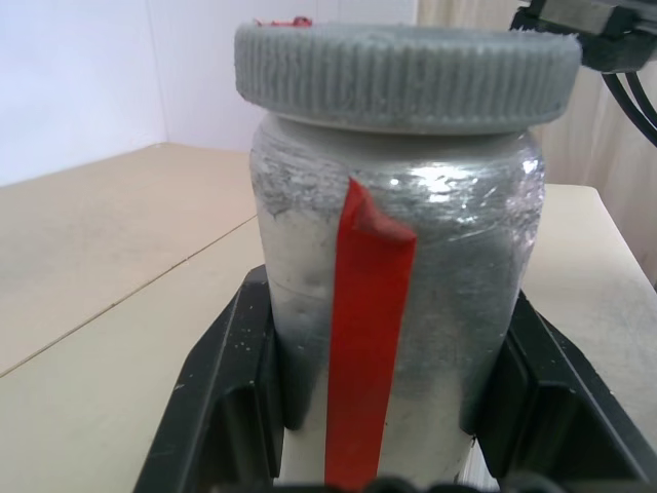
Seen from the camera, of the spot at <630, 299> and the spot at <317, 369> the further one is the spot at <630, 299>.
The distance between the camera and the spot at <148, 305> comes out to 30.7 centimeters.
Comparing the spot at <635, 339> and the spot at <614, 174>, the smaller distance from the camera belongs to the spot at <635, 339>.
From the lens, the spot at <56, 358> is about 25.3 centimeters away.
